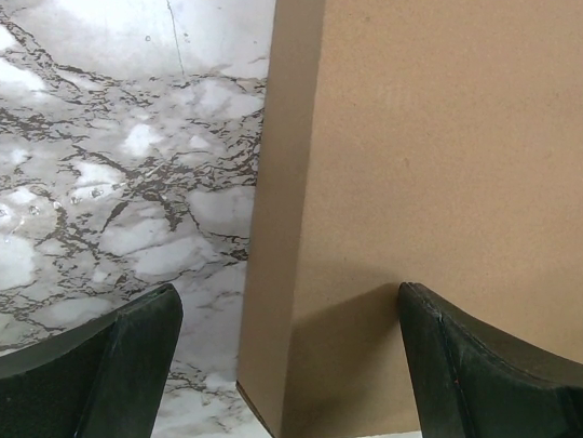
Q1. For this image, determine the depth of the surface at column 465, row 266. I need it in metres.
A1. roughly 0.16 metres

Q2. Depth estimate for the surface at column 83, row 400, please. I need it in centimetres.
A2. roughly 8 centimetres

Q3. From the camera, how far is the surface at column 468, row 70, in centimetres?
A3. roughly 16 centimetres

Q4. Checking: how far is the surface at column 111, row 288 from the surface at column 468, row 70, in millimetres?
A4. roughly 163 millimetres

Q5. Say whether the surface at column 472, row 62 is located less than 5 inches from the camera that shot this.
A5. no

